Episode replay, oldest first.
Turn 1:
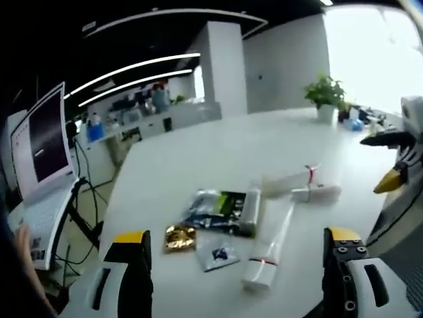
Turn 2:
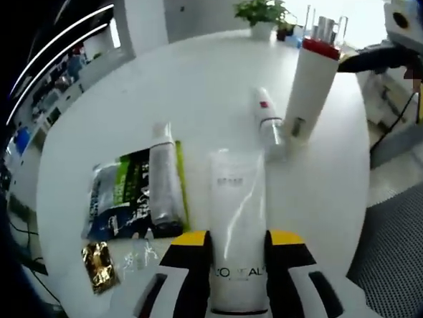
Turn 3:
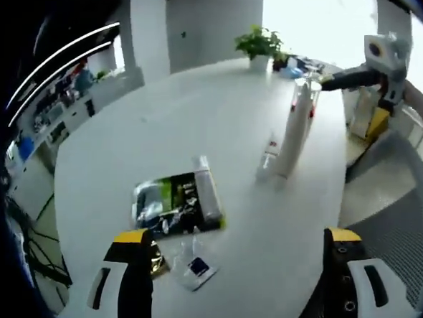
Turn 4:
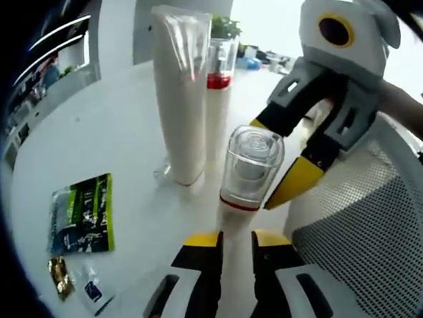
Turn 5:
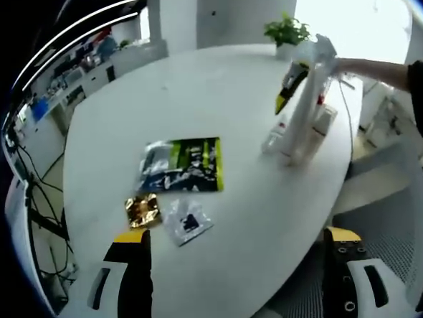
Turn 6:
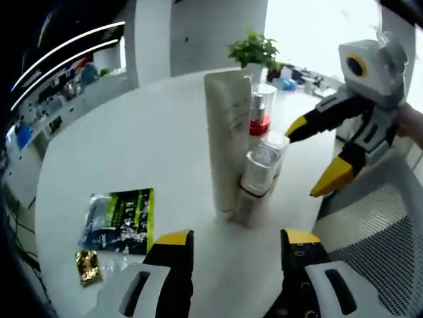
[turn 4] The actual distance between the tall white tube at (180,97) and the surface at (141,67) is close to 39.5 inches.
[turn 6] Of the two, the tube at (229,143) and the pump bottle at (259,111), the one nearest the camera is the tube.
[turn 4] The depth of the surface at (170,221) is 6.3 inches.
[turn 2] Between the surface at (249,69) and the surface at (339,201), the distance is 13.9 inches.
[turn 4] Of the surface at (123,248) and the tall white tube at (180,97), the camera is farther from the surface at (123,248).
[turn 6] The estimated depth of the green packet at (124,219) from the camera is 8.1 inches.
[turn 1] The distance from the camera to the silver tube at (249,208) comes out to 10.1 inches.
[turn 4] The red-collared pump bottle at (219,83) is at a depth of 4.9 inches.
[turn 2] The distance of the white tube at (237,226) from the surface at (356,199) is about 6.1 inches.
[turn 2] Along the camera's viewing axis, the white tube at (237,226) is 4.0 inches out.
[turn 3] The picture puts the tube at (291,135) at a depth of 6.5 inches.
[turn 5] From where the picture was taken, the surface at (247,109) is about 14.5 inches away.
